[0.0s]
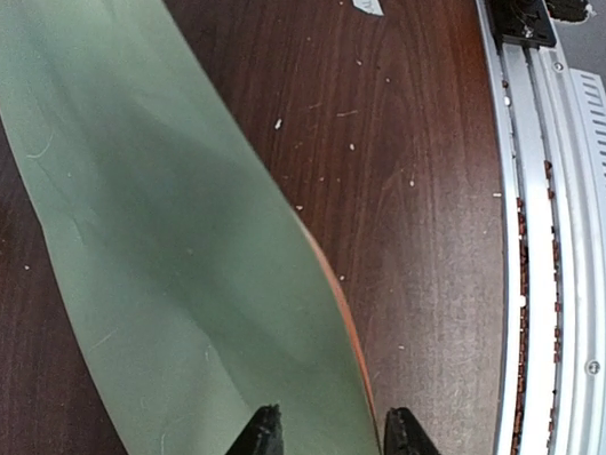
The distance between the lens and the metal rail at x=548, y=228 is 25.5 centimetres.
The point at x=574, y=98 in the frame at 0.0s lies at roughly 28.3 centimetres from the camera.
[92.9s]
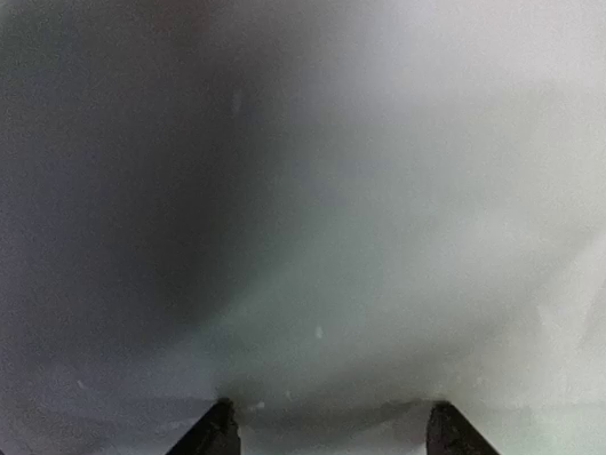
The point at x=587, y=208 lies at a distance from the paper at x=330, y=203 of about 5.7 centimetres.
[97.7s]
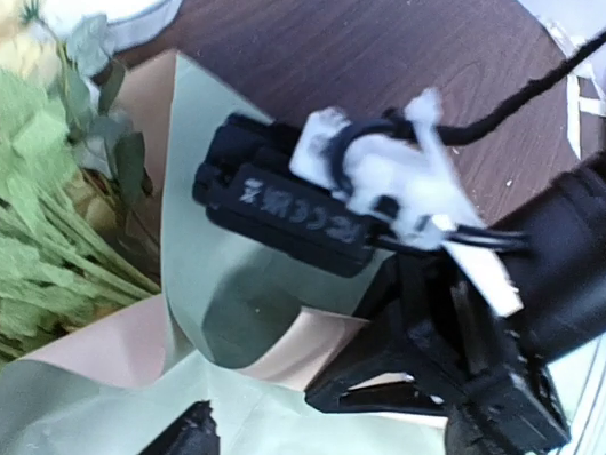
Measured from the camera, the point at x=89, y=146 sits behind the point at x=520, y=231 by 7.1 centimetres.
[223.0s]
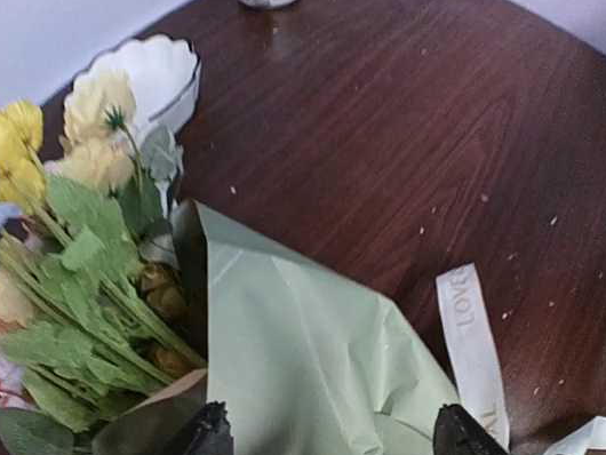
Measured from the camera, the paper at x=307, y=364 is 15.3 centimetres away.
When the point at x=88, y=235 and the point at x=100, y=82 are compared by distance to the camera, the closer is the point at x=88, y=235.
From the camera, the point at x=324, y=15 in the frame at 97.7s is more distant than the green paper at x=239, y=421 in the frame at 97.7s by 14.0 centimetres.
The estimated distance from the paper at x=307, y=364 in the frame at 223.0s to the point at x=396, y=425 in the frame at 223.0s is 6.0 centimetres.
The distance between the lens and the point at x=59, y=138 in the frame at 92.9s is 7.6 centimetres.
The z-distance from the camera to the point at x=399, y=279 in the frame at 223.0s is 26.5 centimetres.
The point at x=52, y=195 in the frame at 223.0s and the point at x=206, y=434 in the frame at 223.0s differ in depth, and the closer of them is the point at x=206, y=434 in the frame at 223.0s.
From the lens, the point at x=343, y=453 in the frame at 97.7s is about 20.1 centimetres away.
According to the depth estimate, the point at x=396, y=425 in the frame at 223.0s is 16.7 centimetres from the camera.
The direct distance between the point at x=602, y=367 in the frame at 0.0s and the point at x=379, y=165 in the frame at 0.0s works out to 23.8 centimetres.
